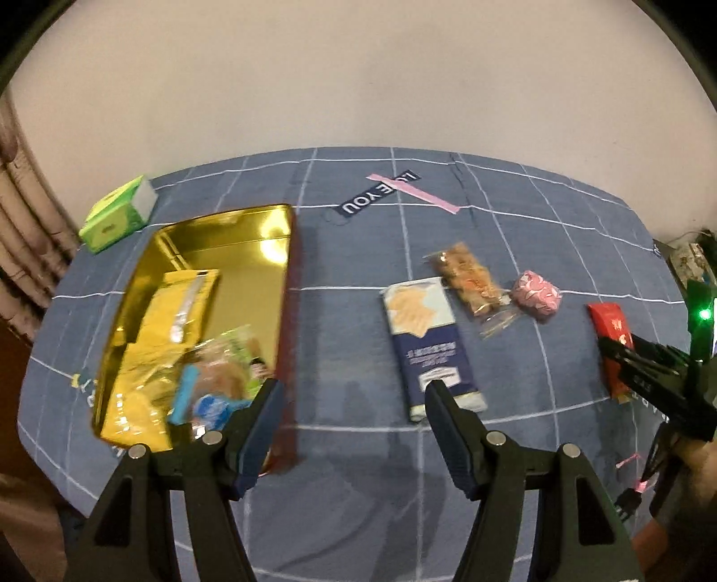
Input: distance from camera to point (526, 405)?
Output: 184 mm
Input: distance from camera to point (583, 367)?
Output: 193 mm
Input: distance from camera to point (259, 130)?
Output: 381 mm
